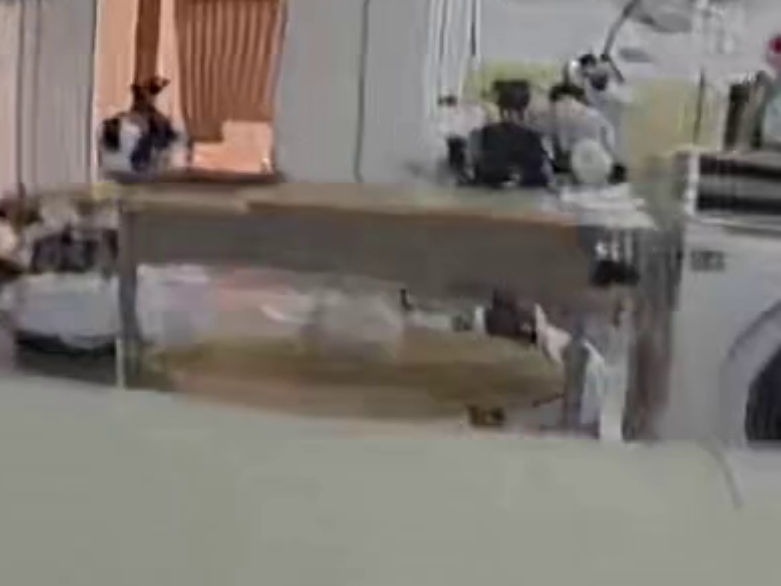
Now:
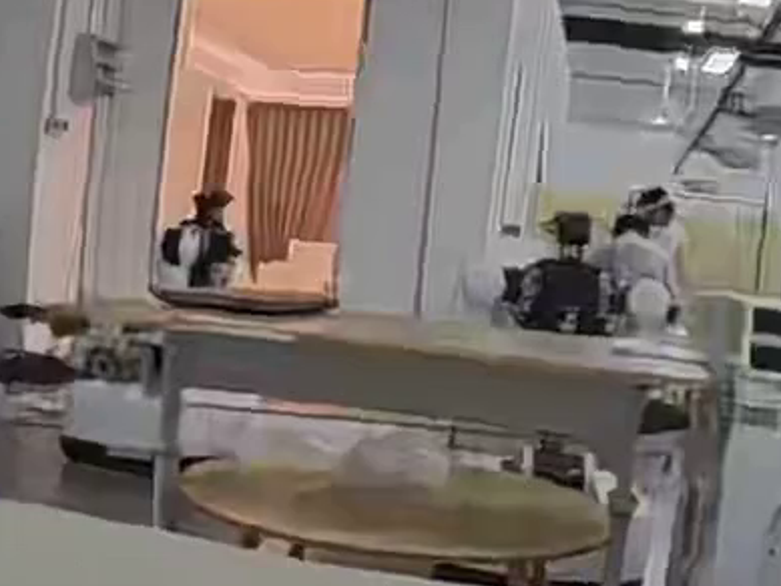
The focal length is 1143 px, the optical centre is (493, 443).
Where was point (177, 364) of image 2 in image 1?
[131, 242]
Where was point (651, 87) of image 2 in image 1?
out of view
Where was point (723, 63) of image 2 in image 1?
out of view
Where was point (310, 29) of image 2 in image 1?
out of view
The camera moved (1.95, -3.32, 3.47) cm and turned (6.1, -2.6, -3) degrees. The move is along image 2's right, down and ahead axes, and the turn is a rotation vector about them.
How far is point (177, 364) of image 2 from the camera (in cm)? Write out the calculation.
Match in image 1: (131, 242)
Lens distortion: too large to triangulate
Depth ≈ 175.4 cm
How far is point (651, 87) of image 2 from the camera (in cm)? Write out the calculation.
Match in image 1: out of view, so can't triangulate
Depth ≈ 842.4 cm
